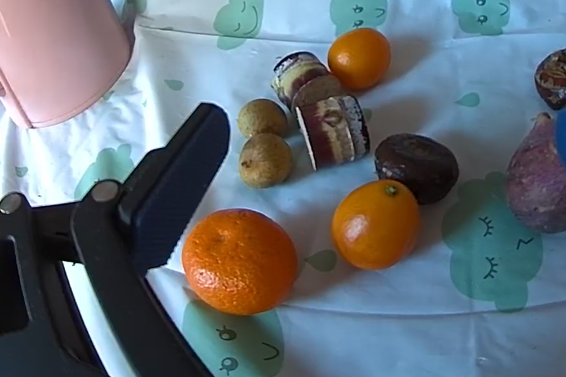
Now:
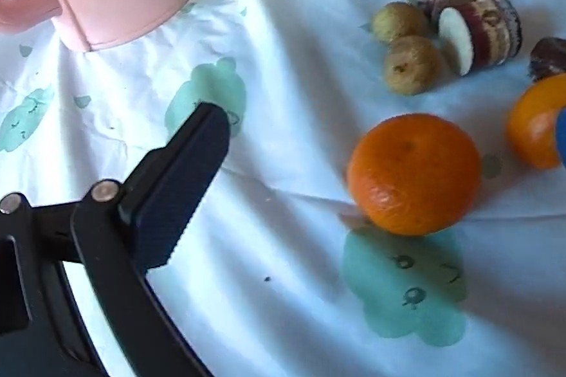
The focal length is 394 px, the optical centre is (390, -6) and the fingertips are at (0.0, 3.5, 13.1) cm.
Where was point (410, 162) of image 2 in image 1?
[220, 251]
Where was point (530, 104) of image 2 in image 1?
[344, 209]
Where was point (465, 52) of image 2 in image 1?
[309, 150]
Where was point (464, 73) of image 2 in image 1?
[315, 169]
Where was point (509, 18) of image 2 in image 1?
[352, 117]
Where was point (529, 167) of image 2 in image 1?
[354, 266]
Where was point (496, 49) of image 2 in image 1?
[338, 148]
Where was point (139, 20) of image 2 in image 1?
[68, 104]
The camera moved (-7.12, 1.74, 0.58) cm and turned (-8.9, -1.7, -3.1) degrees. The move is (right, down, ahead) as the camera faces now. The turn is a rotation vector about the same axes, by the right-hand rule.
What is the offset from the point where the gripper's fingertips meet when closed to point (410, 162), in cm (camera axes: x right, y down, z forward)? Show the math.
Same point in image 1: (220, 251)
Lens distortion: too large to triangulate
Depth by eye ~ 12.0 cm
Right of the camera ~ 0.6 cm
Down from the camera ~ 5.5 cm
Offset = (right, down, depth) - fingertips = (0.6, 5.5, 12.0) - (0.0, 3.5, 13.1) = (0.6, 2.0, -1.1) cm
Between the fingers? maybe
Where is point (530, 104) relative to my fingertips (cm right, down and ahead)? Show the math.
Same point in image 1: (344, 209)
Lens distortion: too large to triangulate
Depth by eye ~ 14.0 cm
Right of the camera ~ 5.4 cm
Down from the camera ~ 4.2 cm
Offset = (right, down, depth) - fingertips = (5.4, 4.2, 14.0) - (0.0, 3.5, 13.1) = (5.4, 0.7, 0.9) cm
Between the fingers? no
